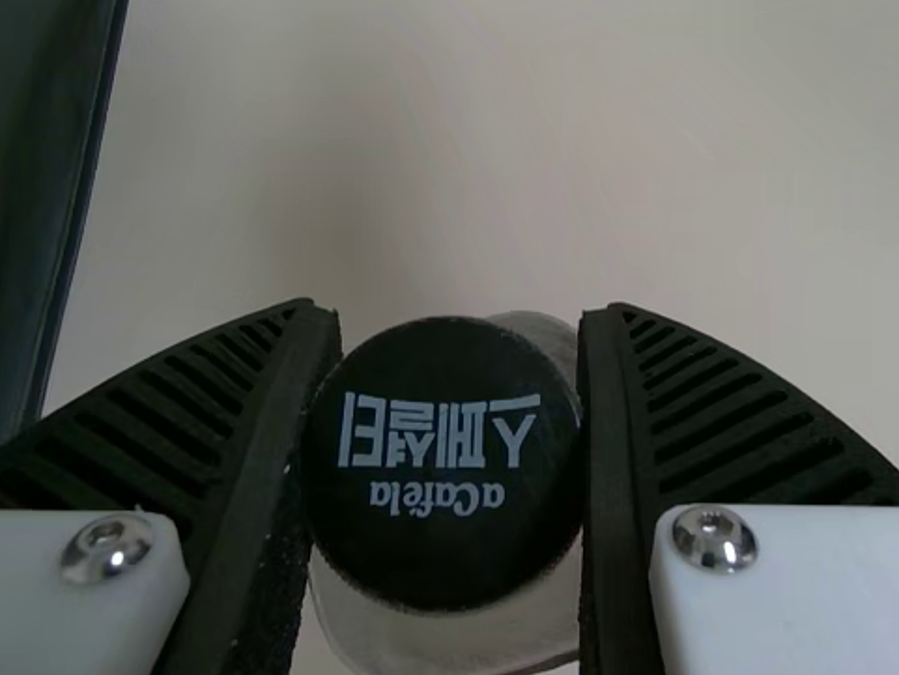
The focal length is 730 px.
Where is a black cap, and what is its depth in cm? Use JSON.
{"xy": [442, 442], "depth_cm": 9.4}
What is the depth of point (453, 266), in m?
0.285
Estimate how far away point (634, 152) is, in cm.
29.6
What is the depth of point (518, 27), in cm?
32.2
